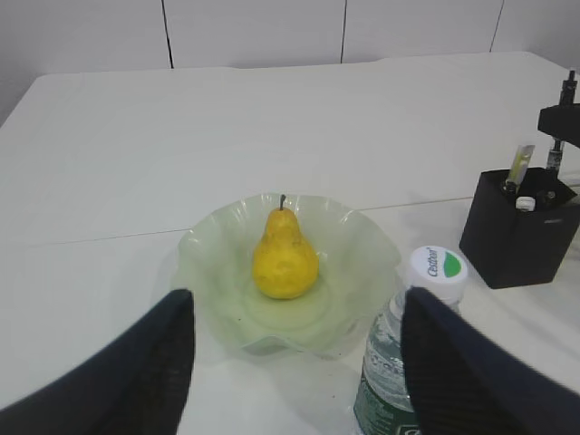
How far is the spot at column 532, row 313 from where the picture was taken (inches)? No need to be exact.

18 in.

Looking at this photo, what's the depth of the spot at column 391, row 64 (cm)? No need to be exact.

106 cm.

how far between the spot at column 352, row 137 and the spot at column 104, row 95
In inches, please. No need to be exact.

20 in.

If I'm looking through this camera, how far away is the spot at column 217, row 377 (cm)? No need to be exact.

38 cm.

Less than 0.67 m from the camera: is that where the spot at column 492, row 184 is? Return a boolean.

True

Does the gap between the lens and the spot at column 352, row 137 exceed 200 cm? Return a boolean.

False

